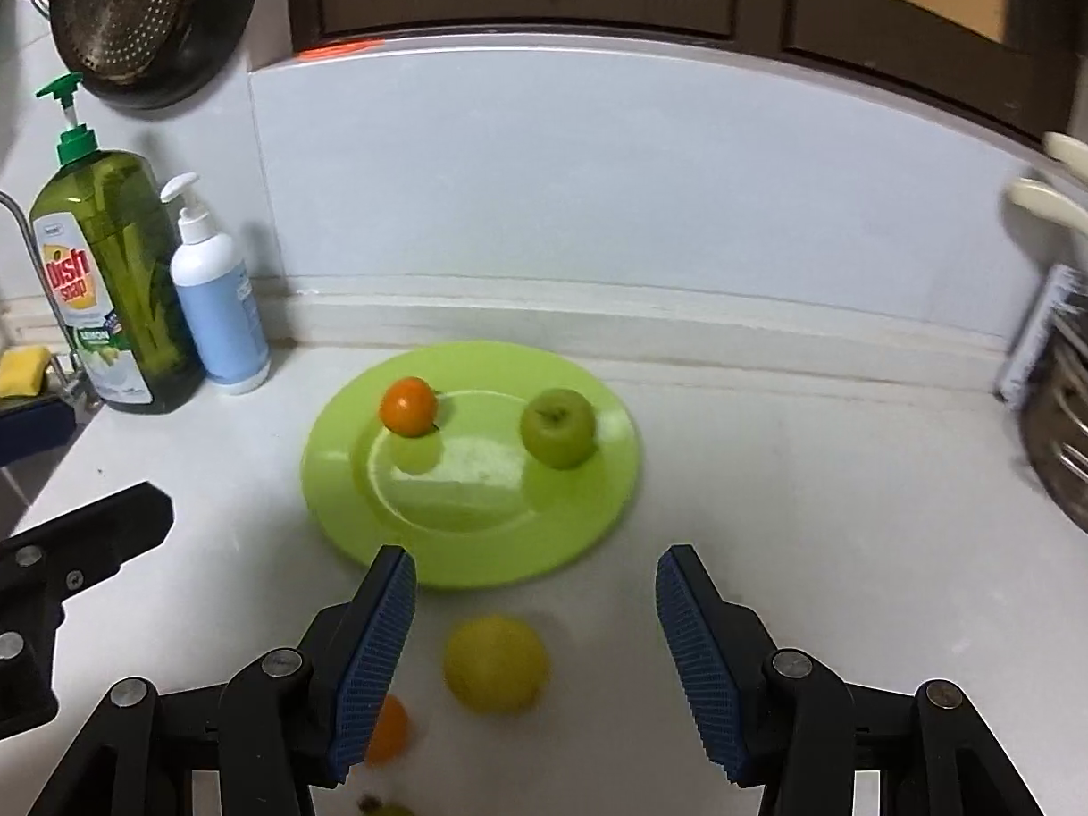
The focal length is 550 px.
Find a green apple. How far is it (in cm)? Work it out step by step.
Location: (559, 427)
Edges: (558, 388), (558, 469)
Apparent span = 469 - 388 = 81 px
Real span ~ 5.1 cm
Depth = focal length * real span / apparent span = 550 * 5.1 / 81 = 34.6 cm
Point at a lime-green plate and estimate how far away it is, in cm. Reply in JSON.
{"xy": [340, 500], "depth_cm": 32.4}
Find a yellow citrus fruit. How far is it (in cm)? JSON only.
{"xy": [496, 662], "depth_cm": 22.1}
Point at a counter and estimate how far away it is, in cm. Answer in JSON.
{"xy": [841, 509], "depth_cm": 33.8}
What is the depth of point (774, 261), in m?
0.41
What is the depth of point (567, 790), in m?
0.21
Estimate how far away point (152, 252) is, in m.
0.34
